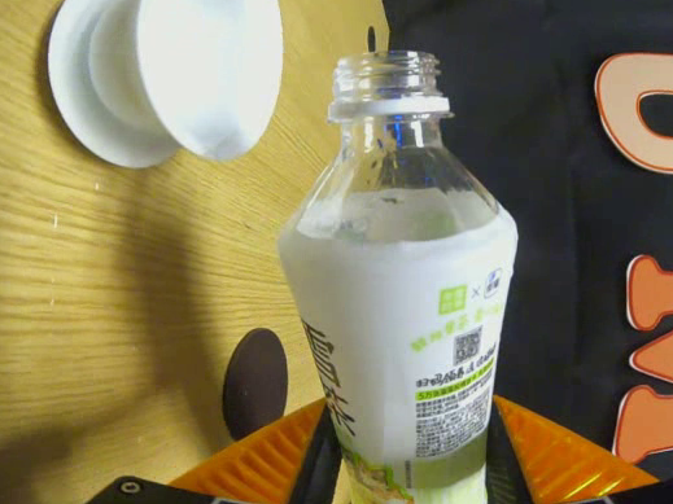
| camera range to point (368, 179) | 89 mm |
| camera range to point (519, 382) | 494 mm |
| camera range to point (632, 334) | 440 mm |
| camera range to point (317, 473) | 100 mm |
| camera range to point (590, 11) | 522 mm |
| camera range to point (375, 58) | 85 mm |
